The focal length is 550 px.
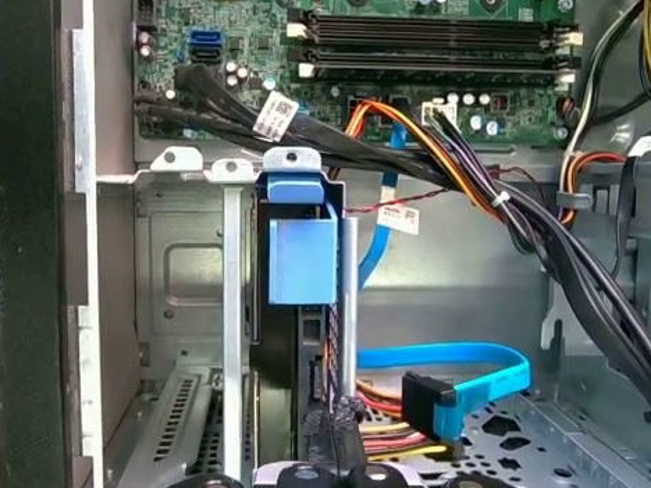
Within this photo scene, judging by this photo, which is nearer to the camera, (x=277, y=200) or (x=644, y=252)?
(x=277, y=200)

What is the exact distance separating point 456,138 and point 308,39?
0.092 meters

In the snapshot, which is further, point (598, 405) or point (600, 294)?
point (598, 405)

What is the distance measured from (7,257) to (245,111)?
0.397 ft

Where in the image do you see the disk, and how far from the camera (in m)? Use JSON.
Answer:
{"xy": [301, 270], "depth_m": 0.169}

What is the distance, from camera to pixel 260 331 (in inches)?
6.87

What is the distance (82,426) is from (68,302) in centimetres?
3.7

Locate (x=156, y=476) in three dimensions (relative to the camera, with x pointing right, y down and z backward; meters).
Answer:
(-0.064, 0.087, -0.207)

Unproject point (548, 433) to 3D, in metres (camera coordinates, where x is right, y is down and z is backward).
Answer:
(0.112, 0.095, -0.286)

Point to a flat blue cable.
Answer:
(491, 385)

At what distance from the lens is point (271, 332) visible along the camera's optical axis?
0.574 ft

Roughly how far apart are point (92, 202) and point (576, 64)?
0.261 m

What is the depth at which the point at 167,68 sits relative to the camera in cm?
28.7

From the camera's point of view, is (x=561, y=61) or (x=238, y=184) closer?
(x=238, y=184)

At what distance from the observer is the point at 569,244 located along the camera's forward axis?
0.820ft

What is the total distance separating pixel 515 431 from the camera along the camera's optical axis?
29.6cm

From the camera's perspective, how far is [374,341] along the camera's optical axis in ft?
1.116

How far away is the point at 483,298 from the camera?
1.132 feet

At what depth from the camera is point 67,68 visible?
0.466 feet
